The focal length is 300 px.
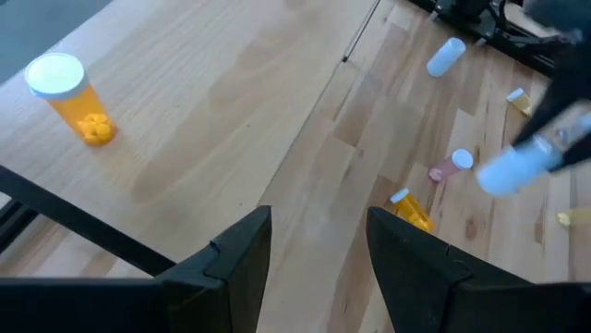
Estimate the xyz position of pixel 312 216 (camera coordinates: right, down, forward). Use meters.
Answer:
(0.019, 0.059, 0.371)

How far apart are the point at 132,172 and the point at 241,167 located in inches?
2.88

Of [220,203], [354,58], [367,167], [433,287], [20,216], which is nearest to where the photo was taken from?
[433,287]

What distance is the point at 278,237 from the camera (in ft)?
1.156

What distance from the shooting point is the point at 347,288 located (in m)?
0.347

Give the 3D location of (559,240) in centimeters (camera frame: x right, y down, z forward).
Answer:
(39.0, 10.5, 44.1)

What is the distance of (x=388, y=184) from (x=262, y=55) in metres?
0.248

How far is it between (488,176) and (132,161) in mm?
344

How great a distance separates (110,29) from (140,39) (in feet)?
0.084

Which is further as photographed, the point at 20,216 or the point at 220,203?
the point at 20,216

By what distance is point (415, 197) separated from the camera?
415 mm

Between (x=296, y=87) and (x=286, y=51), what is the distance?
39 mm

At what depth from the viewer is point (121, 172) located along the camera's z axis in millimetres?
200

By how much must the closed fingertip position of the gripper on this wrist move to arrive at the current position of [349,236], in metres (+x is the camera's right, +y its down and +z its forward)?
(0.054, 0.064, 0.263)

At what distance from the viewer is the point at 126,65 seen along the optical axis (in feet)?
0.764

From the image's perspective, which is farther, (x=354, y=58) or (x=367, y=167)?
(x=354, y=58)

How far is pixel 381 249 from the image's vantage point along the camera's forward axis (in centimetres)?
9.2

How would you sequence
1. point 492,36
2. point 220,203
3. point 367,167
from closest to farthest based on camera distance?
point 220,203, point 367,167, point 492,36

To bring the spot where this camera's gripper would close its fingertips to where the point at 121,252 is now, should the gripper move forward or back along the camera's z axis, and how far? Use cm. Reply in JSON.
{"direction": "forward", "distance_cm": 4.2}

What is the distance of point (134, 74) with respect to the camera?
0.231 metres

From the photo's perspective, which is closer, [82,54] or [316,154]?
[82,54]

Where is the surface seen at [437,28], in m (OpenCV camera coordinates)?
(0.272, -0.275, 0.578)

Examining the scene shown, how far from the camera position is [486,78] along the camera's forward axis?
55.1cm

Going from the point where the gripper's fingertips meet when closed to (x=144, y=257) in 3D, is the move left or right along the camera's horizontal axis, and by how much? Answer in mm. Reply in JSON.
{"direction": "left", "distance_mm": 89}

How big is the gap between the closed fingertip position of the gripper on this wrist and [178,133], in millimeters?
154

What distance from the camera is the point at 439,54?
49.6 centimetres

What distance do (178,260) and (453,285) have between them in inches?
6.67
